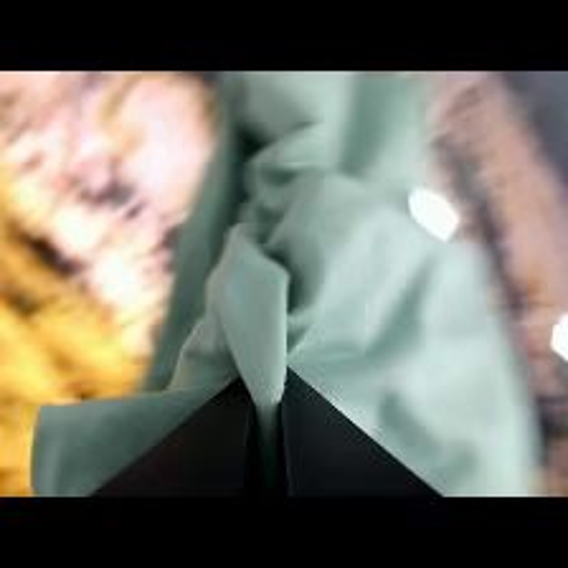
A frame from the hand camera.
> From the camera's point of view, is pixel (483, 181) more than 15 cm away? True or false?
true
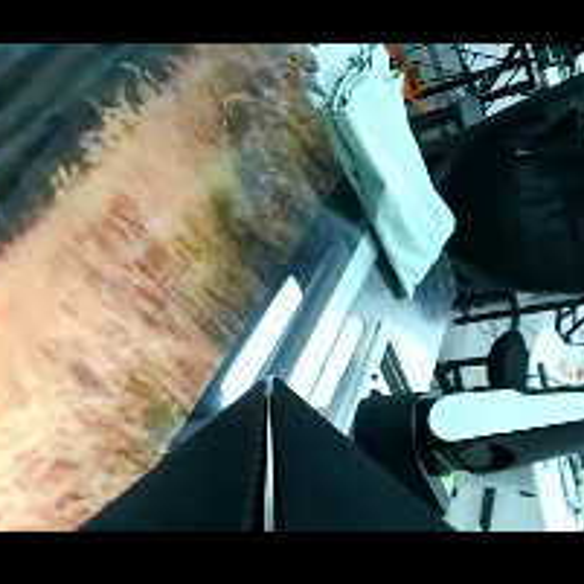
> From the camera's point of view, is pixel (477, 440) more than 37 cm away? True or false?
true
